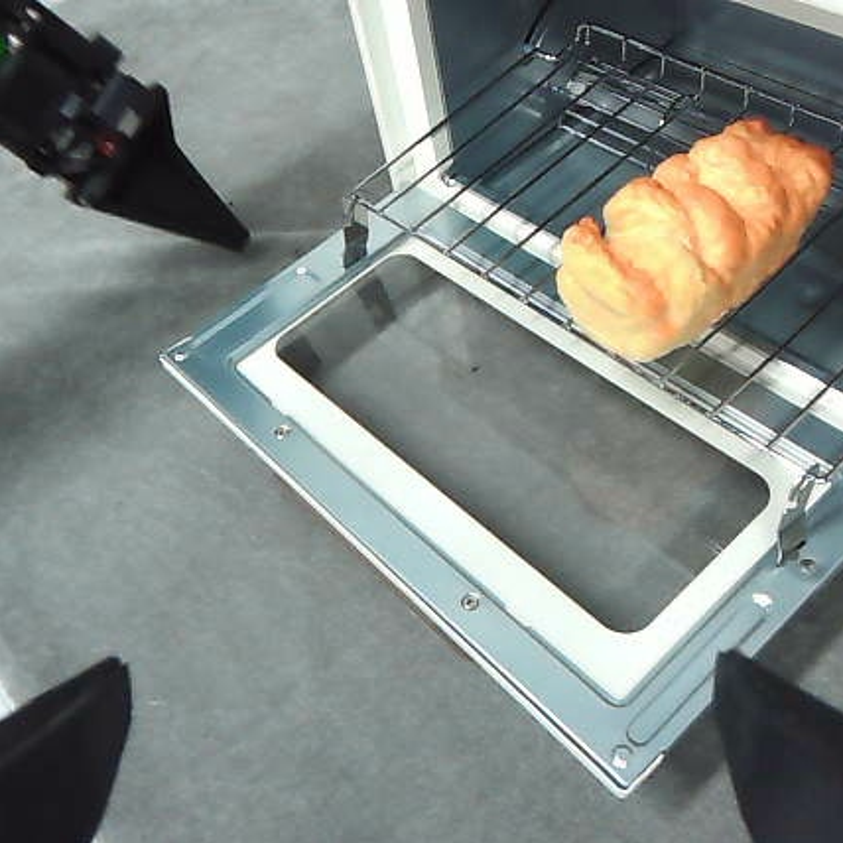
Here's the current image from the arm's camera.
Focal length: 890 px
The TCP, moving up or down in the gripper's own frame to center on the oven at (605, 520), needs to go 0.09 m down.
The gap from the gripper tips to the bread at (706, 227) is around 0.24 m.
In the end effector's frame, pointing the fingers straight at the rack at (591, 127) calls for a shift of 0.10 m to the right and 0.07 m up.
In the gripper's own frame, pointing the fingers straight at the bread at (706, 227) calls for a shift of 0.10 m to the right and 0.04 m up.
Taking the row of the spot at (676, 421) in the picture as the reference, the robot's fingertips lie below it.
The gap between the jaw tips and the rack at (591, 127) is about 0.45 m.
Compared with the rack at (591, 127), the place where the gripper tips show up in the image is lower.
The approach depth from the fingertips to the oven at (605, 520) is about 0.25 m.
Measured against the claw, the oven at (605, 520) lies right.
